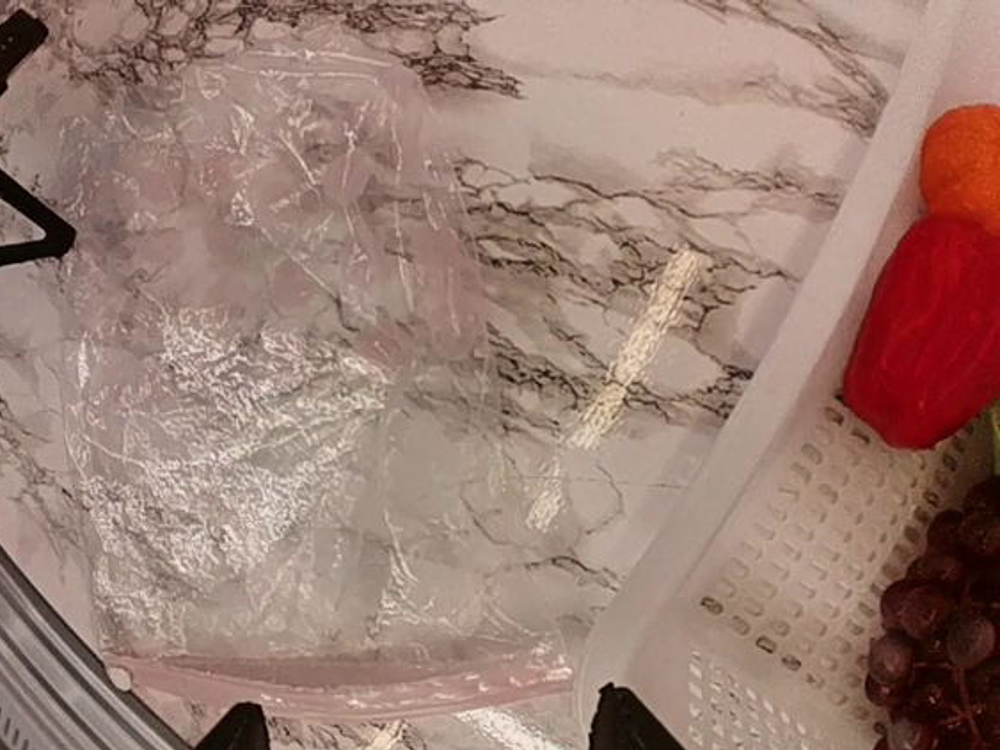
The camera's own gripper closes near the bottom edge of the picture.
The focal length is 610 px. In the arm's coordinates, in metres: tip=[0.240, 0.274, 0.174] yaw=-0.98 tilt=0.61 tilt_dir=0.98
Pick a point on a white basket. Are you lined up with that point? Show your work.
White basket: at (741, 626)
Spot straight below the gripper: (522, 581)
Error right in the picture ≈ 0.096 m
Error up in the picture ≈ -0.024 m
Picture right, in the arm's axes = (cos(yaw), sin(yaw)) = (cos(-0.98), sin(-0.98)) = (0.557, -0.830)
Picture up, in the arm's axes = (-sin(yaw), cos(yaw)) = (0.830, 0.557)
Move = error right × picture right + error up × picture up = 0.096 × (0.557, -0.830) + (-0.024) × (0.830, 0.557) = (0.034, -0.093) m
New position = tip + move = (0.240, 0.274) + (0.034, -0.093) = (0.274, 0.181) m
Distance to move = √(0.034² + (-0.093)²) = 0.099 m
Lined up (within 0.02 m)? 0.099 ≥ 0.02, so no
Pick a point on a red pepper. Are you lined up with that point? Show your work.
Red pepper: at (922, 374)
Spot straight below the gripper: (522, 581)
Error right in the picture ≈ 0.155 m
Error up in the picture ≈ 0.073 m
Picture right, in the arm's axes = (cos(yaw), sin(yaw)) = (cos(-0.98), sin(-0.98)) = (0.557, -0.830)
Picture up, in the arm's axes = (-sin(yaw), cos(yaw)) = (0.830, 0.557)
Move = error right × picture right + error up × picture up = 0.155 × (0.557, -0.830) + 0.073 × (0.830, 0.557) = (0.147, -0.088) m
New position = tip + move = (0.240, 0.274) + (0.147, -0.088) = (0.387, 0.186) m
Distance to move = √(0.147² + (-0.088)²) = 0.171 m
Lined up (within 0.02 m)? 0.171 ≥ 0.02, so no
